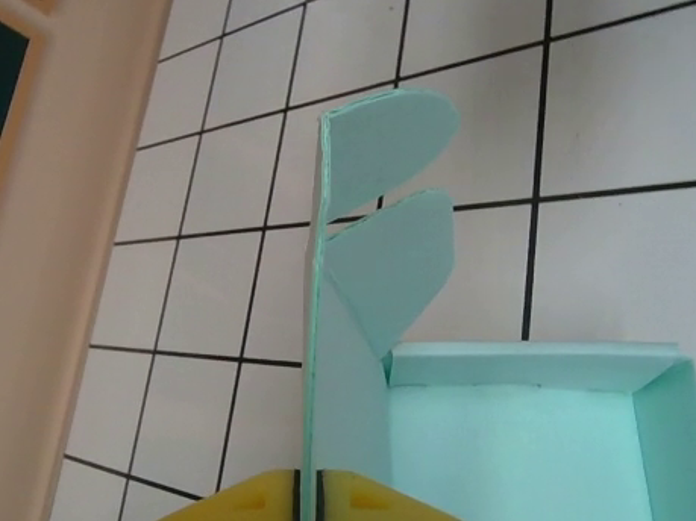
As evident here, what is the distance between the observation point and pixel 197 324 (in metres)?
0.46

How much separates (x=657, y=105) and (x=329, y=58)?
9.43 inches

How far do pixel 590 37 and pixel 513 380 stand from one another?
214 mm

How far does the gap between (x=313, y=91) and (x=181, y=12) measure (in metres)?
0.25

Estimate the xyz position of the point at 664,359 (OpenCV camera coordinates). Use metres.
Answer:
(0.109, 0.034, 0.214)

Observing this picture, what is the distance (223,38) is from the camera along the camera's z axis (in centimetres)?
55.7

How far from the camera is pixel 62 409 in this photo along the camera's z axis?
0.53m

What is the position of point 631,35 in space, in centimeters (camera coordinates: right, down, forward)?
(15.0, -11.9, 33.4)

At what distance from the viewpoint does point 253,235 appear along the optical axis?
17.89 inches

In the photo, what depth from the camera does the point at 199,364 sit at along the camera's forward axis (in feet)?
1.46

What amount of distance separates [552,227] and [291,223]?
185 millimetres

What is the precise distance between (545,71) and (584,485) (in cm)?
23.2

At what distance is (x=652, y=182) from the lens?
30.4 centimetres

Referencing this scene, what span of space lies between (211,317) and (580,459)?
0.967 ft

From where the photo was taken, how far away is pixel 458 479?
9.09 inches

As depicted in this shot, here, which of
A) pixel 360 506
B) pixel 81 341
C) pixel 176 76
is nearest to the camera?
pixel 360 506

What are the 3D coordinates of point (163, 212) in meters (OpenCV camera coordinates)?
(-0.167, -0.043, 0.532)

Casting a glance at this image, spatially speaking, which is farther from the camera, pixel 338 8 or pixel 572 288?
pixel 338 8

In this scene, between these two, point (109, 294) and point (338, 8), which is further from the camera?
point (109, 294)

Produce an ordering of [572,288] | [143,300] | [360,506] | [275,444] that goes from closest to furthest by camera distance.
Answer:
[360,506]
[572,288]
[275,444]
[143,300]

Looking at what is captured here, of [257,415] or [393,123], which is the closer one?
[393,123]

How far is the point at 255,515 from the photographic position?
0.07 metres

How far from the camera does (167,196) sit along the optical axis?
53.4 centimetres
